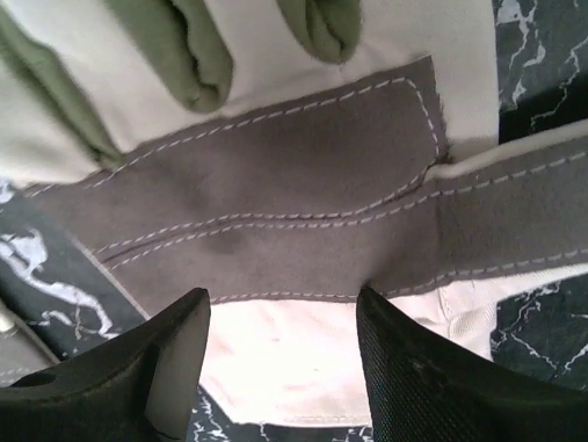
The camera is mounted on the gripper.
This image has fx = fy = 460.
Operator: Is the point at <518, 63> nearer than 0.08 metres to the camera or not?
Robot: no
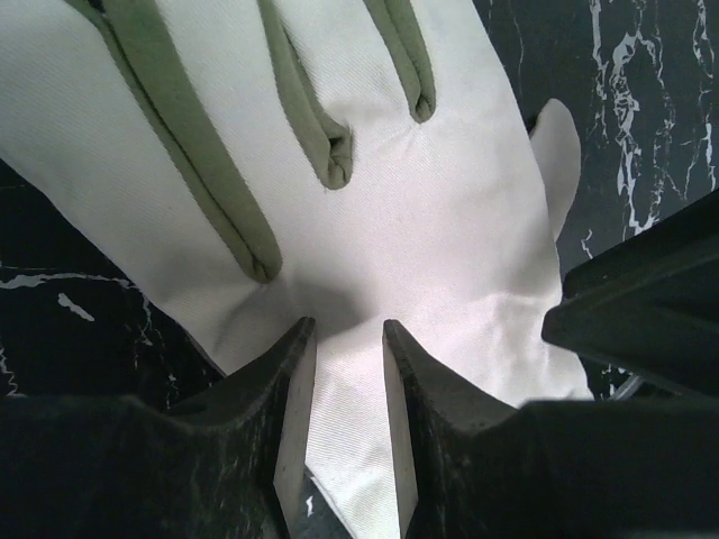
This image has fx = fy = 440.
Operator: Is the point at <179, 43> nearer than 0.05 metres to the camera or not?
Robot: no
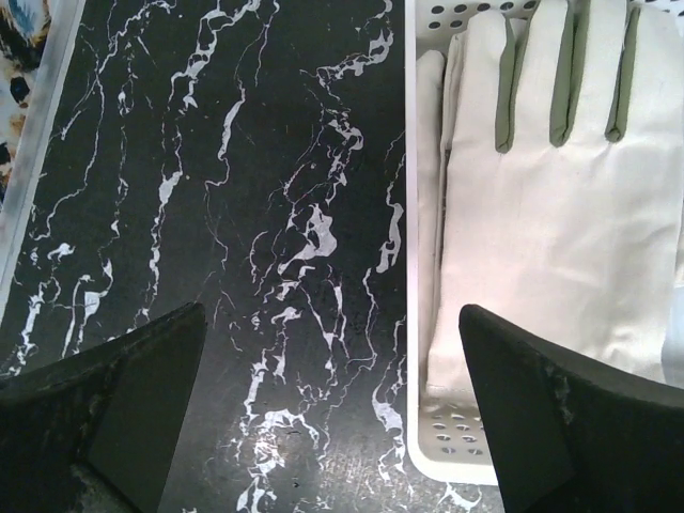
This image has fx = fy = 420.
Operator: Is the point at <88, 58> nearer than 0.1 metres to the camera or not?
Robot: no
